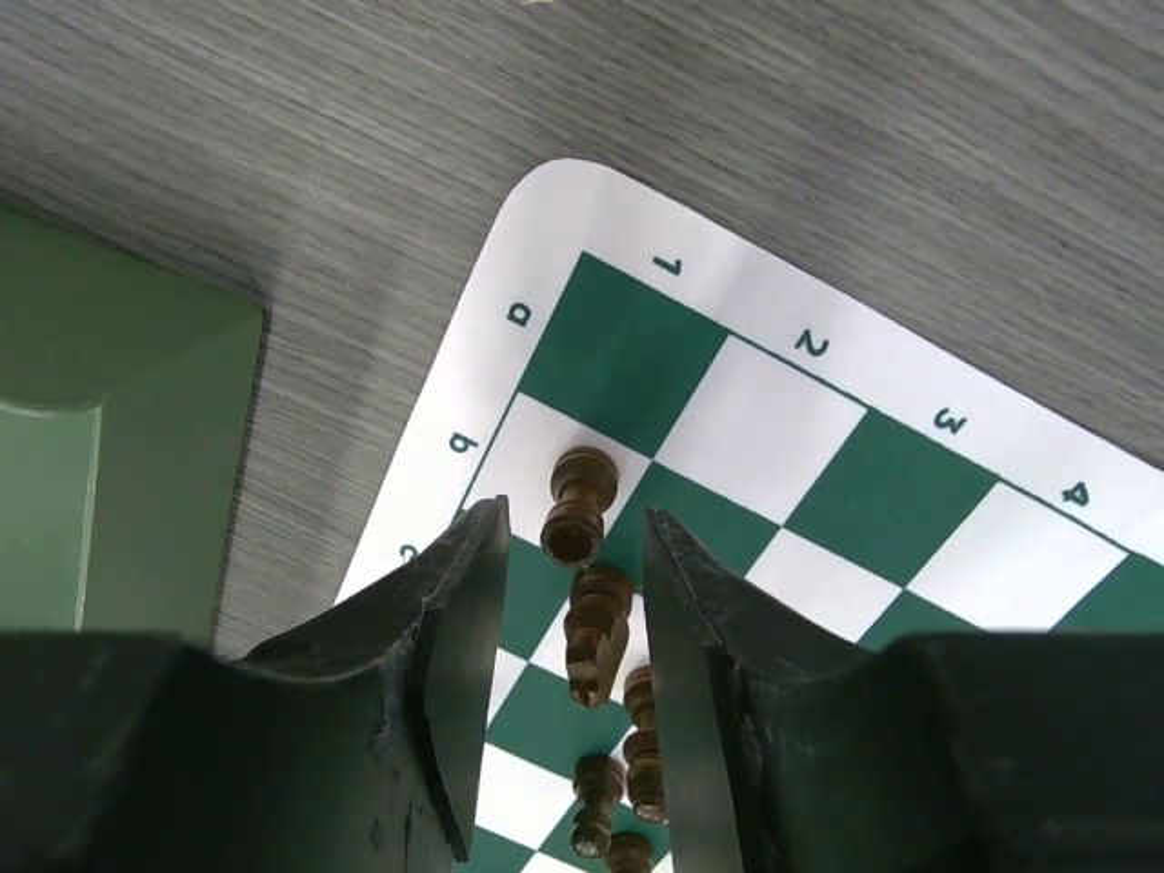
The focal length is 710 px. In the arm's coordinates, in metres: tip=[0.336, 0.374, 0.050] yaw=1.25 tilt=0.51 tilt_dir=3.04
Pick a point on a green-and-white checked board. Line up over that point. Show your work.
Green-and-white checked board: pixel (862, 473)
Where the gripper would land: (571, 519)
Gap right in the picture ≈ 0.066 m
Gap up in the picture ≈ 0.001 m
Picture right, in the arm's axes = (cos(yaw), sin(yaw)) = (cos(1.25), sin(1.25)) = (0.315, 0.949)
Picture up, in the arm's axes = (-sin(yaw), cos(yaw)) = (-0.949, 0.315)
Move = gap right · picture right + gap up · picture up = 0.066 · (0.315, 0.949) + 0.001 · (-0.949, 0.315) = (0.020, 0.063) m
New position = tip + move = (0.336, 0.374) + (0.020, 0.063) = (0.356, 0.437) m
Distance to move = √(0.020² + 0.063²) = 0.066 m
Lined up to begin with (within 0.02 m)? 0.066 ≥ 0.02, so no
